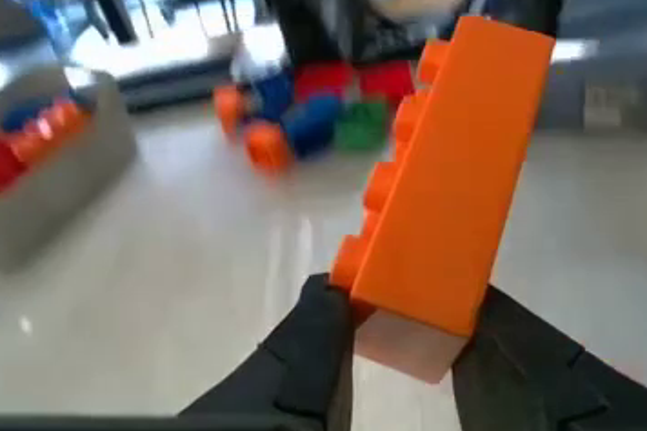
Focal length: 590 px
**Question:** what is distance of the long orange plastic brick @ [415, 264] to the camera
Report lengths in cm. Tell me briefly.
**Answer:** In this image, the depth of the long orange plastic brick @ [415, 264] is roughly 8.9 cm.

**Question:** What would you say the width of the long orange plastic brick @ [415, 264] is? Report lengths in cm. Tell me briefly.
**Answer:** The width across the long orange plastic brick @ [415, 264] works out to 1.9 cm.

